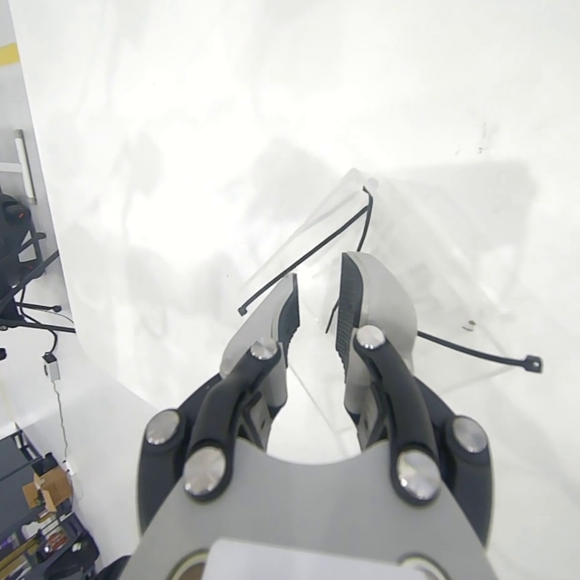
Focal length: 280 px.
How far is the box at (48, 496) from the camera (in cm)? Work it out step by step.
Physical span ≈ 43.8 cm
Edges: (43, 473), (52, 512)
Apparent span = √((52 - 43)² + (512 - 473)²) = 40 px
Depth = focal length × physical span / apparent span = 280 × 43.8 / 40 = 306.6 cm
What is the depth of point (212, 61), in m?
0.18
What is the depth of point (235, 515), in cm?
5.6
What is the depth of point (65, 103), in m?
0.29
